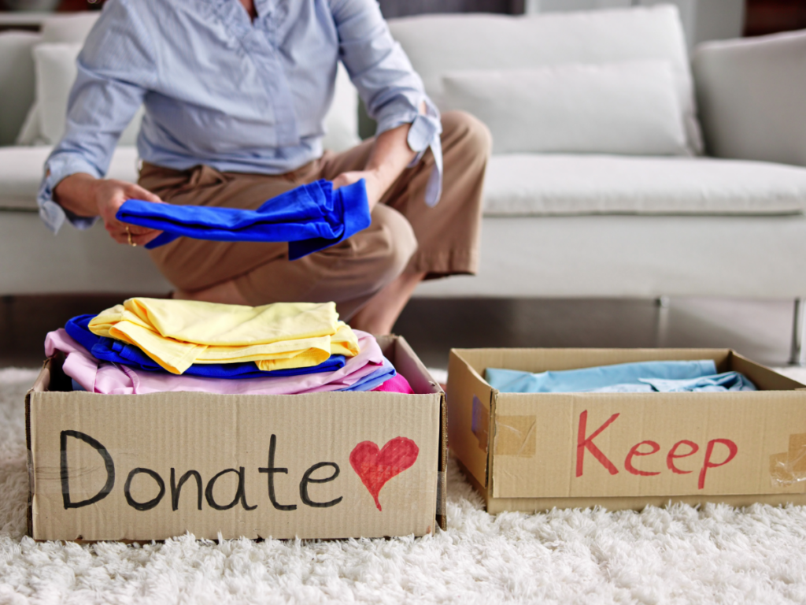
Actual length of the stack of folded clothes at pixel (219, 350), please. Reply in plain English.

That's around 35.6 centimetres.

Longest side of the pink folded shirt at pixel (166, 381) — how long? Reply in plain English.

34.2 centimetres, roughly.

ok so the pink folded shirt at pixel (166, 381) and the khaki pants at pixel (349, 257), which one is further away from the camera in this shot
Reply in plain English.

The khaki pants sits farther back.

